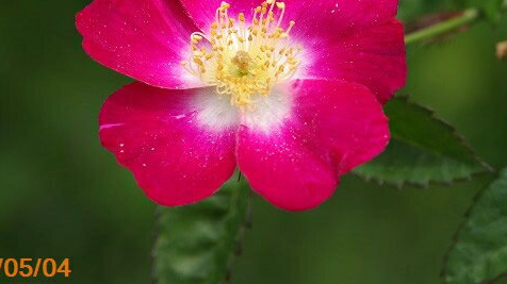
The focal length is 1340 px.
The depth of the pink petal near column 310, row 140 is 184 mm.
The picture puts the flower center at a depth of 197 mm.
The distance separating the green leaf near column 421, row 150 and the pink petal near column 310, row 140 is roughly 18 mm.
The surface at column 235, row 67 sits 195 mm from the camera.
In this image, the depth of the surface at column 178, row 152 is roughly 182 mm.
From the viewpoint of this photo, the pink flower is 195 mm away.
